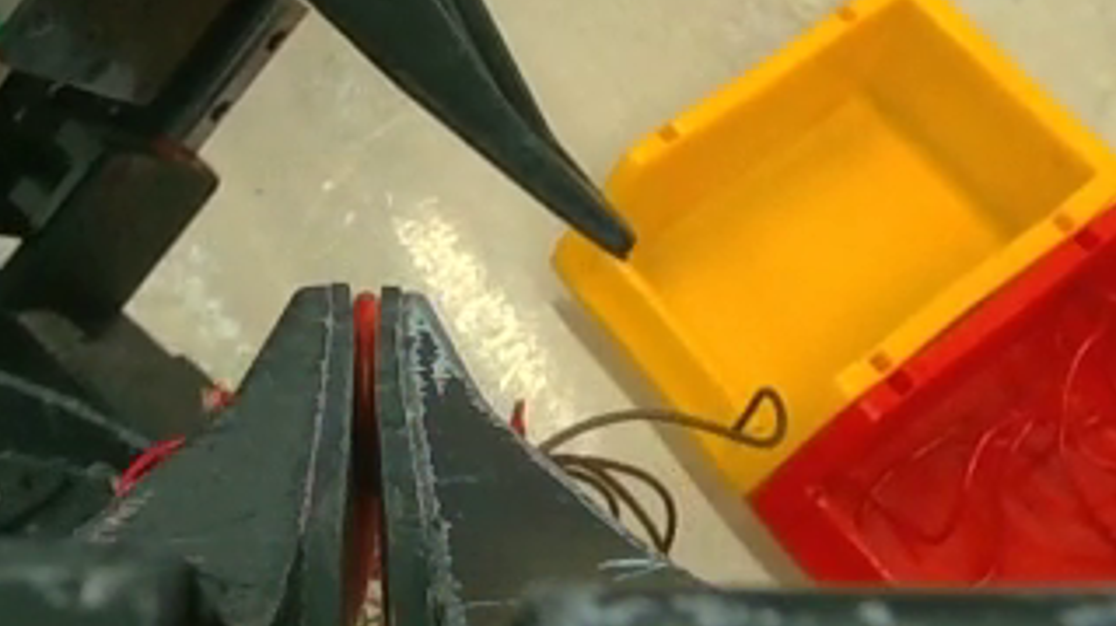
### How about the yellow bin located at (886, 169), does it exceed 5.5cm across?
yes

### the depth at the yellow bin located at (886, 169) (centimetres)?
58.7cm

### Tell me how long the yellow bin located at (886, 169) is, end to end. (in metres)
0.182m

